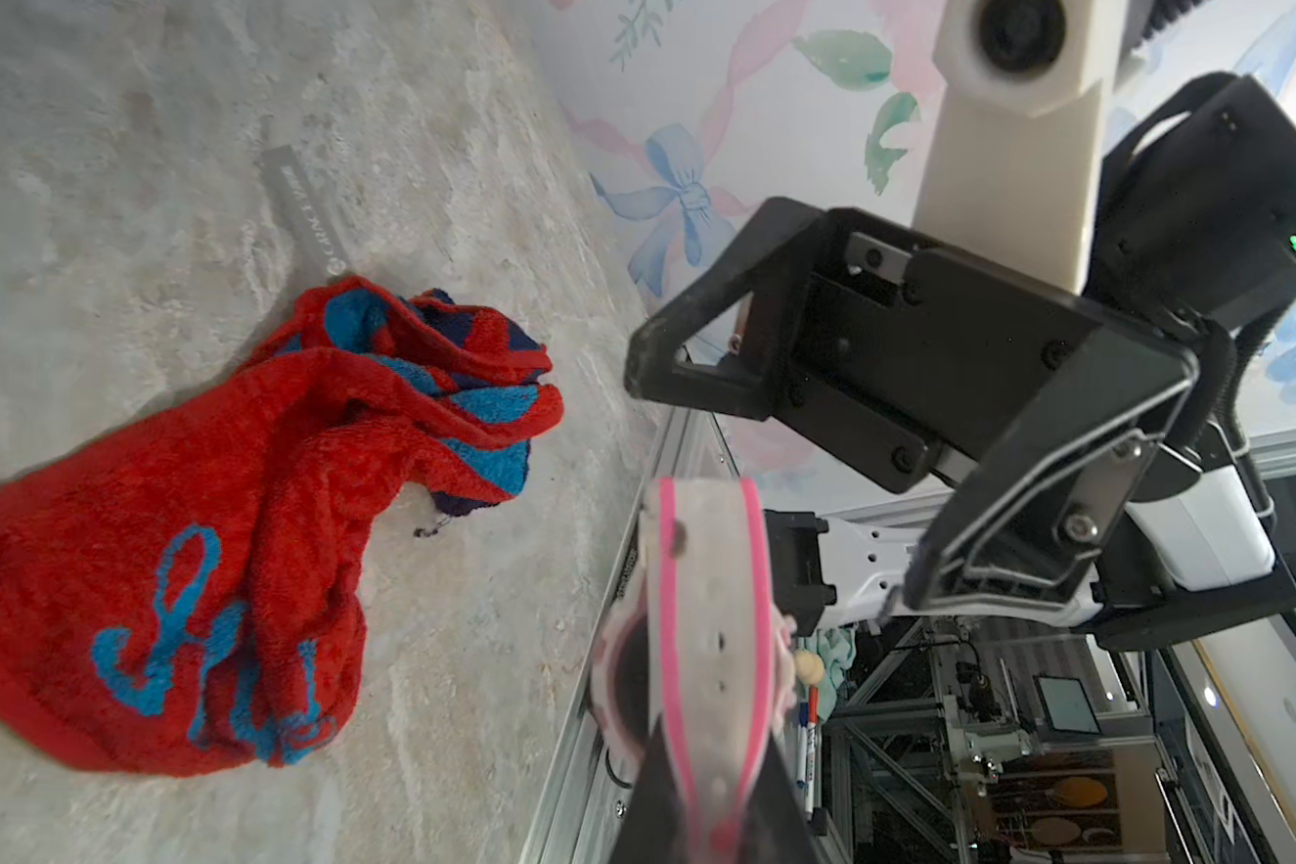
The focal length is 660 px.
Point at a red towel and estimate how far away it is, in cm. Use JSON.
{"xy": [122, 536], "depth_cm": 19.8}
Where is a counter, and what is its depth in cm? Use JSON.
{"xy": [43, 66], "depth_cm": 21.4}
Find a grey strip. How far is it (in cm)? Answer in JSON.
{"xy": [304, 209], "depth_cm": 29.7}
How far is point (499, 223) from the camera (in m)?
0.447
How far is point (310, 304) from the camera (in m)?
0.281
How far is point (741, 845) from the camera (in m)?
0.069
